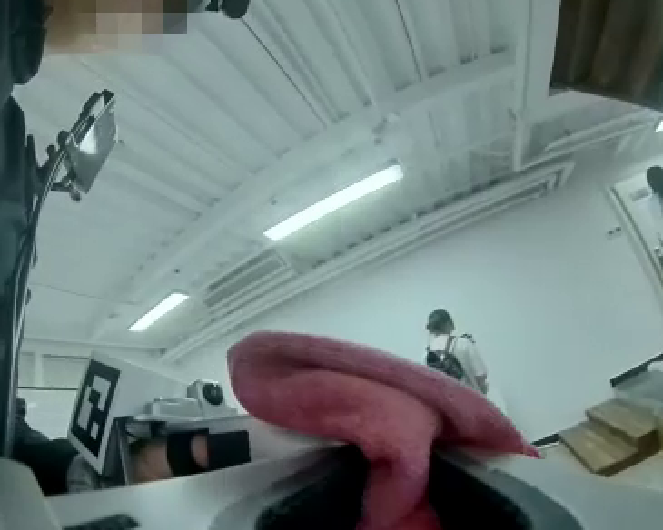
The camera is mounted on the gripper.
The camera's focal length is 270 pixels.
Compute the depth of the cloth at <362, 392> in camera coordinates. Around 0.09 meters
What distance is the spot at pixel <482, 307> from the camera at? Around 2.58 meters
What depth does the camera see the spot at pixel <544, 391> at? Around 2.01 meters
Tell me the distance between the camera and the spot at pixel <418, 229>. Around 2.85 meters
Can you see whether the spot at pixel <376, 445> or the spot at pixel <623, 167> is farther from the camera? The spot at pixel <623, 167>
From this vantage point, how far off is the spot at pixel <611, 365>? Around 1.73 meters
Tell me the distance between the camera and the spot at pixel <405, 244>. Around 3.07 meters
